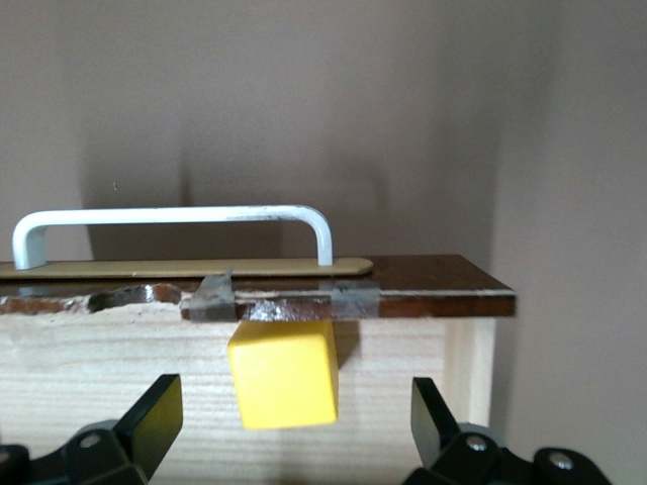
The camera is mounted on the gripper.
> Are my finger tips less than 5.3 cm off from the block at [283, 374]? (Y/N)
Y
